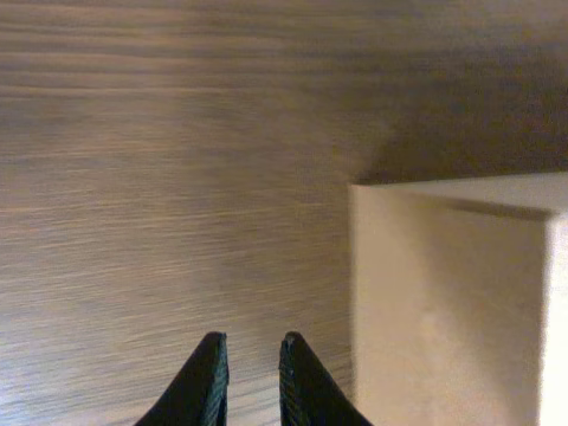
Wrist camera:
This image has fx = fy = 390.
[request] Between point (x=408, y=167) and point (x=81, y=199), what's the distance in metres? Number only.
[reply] 0.153
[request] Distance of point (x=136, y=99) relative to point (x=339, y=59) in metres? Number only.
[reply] 0.092
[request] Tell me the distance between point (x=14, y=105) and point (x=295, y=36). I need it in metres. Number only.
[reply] 0.121
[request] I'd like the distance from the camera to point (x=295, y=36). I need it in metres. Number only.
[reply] 0.172
